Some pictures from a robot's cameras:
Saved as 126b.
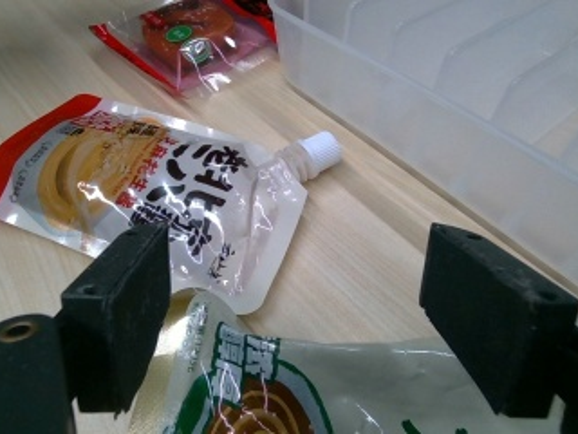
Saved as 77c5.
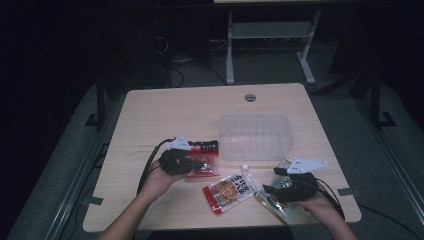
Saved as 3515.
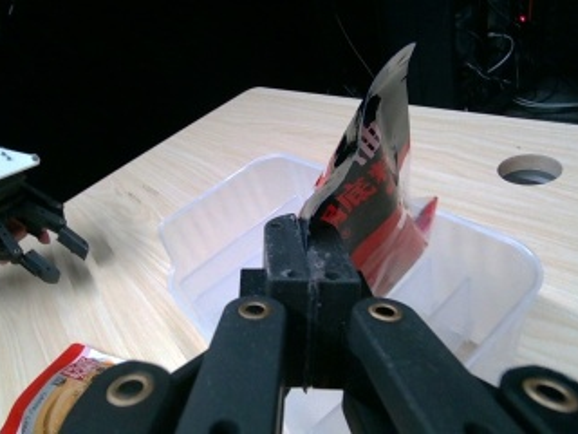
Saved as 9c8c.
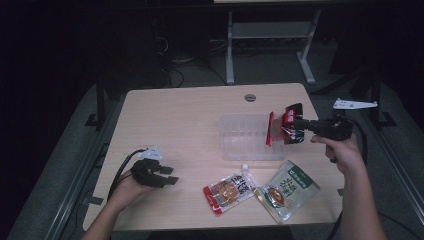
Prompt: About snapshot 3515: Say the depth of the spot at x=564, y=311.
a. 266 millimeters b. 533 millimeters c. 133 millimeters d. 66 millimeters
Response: a

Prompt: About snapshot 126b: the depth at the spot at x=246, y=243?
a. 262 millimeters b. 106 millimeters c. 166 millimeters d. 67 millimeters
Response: c

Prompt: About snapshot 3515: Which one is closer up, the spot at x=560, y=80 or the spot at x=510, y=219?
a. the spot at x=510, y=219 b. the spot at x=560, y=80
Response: a

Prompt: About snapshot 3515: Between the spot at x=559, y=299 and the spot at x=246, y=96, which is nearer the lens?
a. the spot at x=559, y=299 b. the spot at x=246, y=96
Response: a

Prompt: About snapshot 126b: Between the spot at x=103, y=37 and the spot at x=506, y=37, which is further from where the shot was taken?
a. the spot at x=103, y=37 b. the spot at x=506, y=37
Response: a

